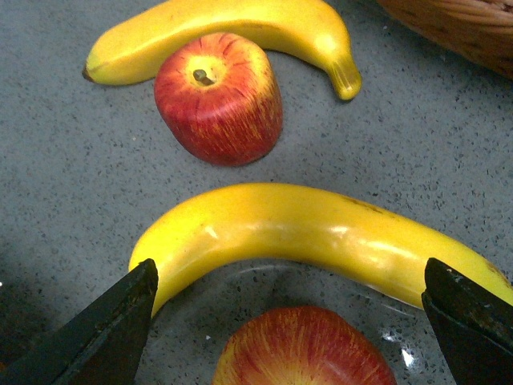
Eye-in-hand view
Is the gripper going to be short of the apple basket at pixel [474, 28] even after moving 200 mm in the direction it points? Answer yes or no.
no

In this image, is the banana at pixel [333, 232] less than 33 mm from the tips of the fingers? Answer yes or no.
no

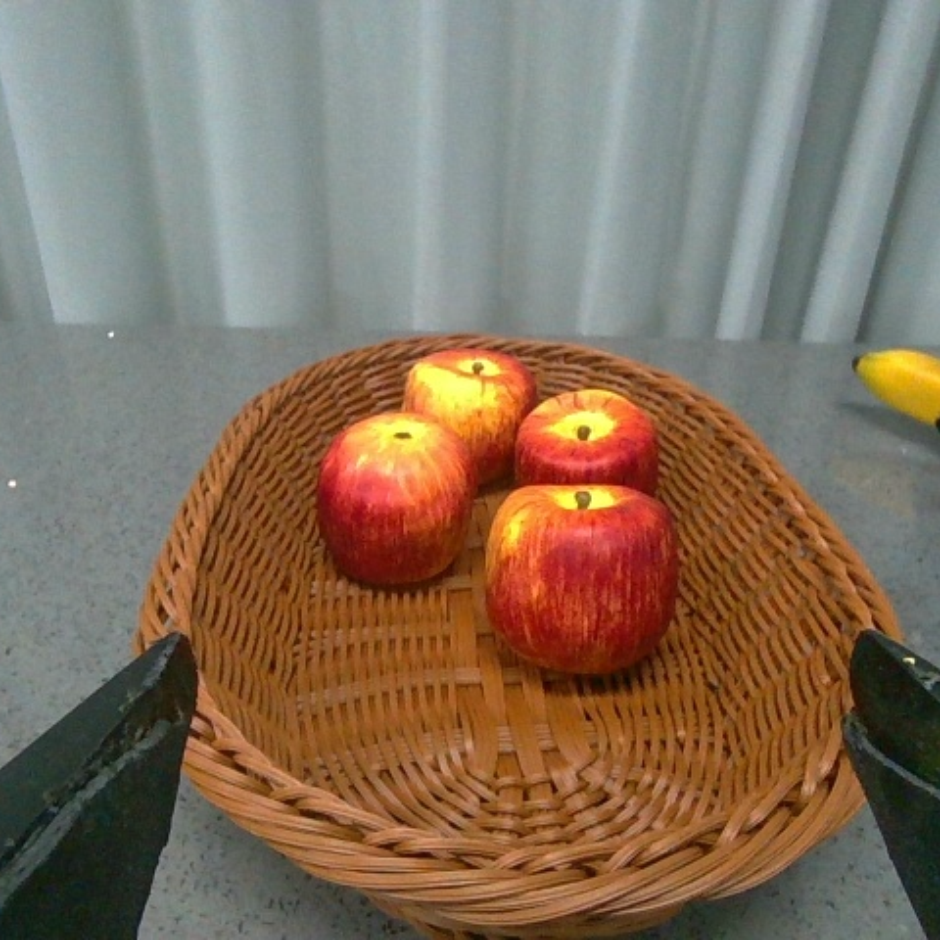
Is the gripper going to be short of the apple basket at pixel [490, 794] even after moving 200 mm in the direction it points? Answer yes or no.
no

